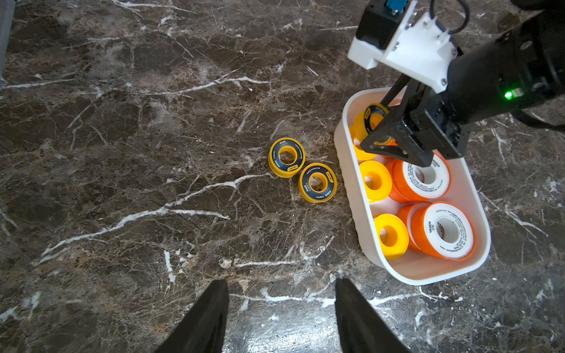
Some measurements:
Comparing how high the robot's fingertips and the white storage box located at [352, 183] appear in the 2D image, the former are lower.
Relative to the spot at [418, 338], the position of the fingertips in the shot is higher.
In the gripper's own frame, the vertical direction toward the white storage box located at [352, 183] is down.
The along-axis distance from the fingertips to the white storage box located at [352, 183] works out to 17.8 cm.
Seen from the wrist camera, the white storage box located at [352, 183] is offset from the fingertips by 10.0 cm to the right.
